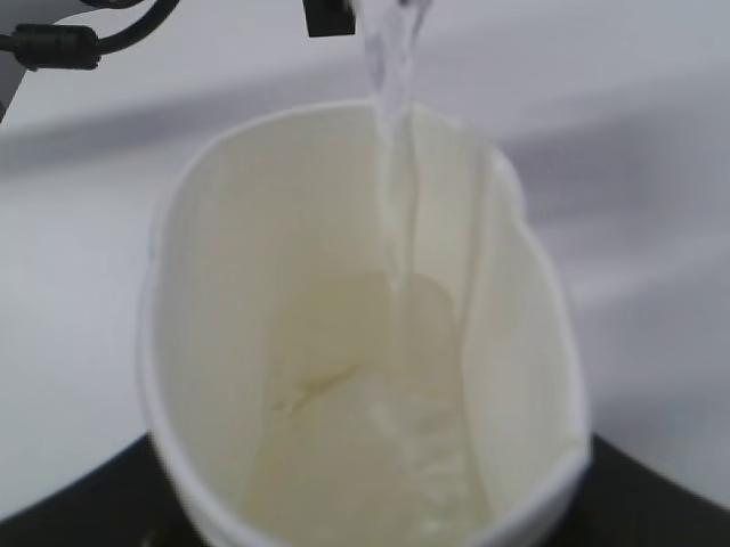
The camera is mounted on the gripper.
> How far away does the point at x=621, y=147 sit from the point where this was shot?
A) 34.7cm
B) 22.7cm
A) 34.7cm
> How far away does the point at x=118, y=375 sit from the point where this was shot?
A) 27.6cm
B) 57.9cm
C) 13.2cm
A) 27.6cm
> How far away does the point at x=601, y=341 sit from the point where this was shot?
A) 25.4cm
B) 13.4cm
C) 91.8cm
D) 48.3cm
A) 25.4cm
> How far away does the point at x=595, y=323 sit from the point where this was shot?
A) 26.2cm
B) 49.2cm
A) 26.2cm
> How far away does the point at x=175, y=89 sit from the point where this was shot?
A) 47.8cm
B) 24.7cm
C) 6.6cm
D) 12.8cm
A) 47.8cm
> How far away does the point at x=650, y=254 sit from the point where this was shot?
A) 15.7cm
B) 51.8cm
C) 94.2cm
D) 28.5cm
D) 28.5cm
